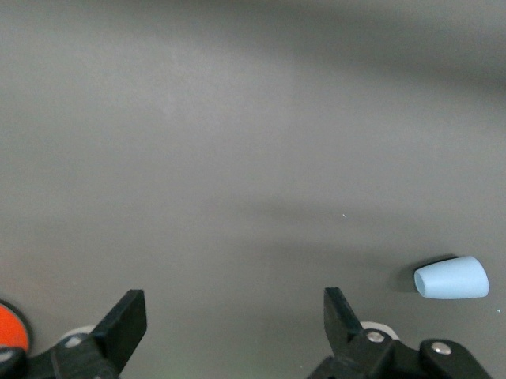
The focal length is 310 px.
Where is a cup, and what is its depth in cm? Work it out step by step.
Position in the image: (457, 278)
Endpoints: (449, 260), (453, 298)
Size in the image = √((453 - 449)² + (298 - 260)²) = 38 px
Real size ≈ 7.2 cm
Distance = focal length × real size / size in the image = 310 × 7.2 / 38 = 58.7 cm
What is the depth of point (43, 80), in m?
0.527
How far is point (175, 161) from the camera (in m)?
0.563
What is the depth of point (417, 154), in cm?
57.4
